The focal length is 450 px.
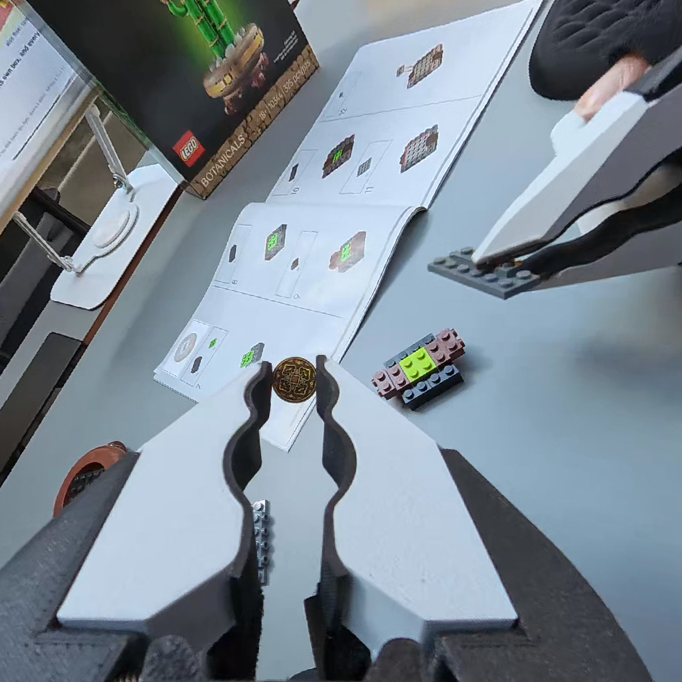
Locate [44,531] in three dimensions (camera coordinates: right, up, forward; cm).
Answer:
(-5.1, -3.3, 6.9)

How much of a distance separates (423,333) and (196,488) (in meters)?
0.215

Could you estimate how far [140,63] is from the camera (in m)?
0.422

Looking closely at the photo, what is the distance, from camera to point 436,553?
0.071 metres

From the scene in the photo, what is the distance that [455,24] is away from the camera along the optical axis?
17.28 inches

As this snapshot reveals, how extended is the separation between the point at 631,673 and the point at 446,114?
0.387 metres

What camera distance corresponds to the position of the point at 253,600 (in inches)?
8.85

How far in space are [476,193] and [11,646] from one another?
1.075 feet

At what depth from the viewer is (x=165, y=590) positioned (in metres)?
0.061

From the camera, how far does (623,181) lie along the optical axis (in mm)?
167

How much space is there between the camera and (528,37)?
0.381 meters

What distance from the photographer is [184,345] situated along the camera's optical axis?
15.34 inches

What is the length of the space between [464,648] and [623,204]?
0.189 metres

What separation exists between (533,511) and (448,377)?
76 millimetres

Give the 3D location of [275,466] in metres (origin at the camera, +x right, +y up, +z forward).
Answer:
(-0.042, -0.082, 0.275)

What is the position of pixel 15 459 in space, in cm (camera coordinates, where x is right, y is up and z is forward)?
(-35.4, -13.0, 44.4)

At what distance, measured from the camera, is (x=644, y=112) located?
0.156 metres
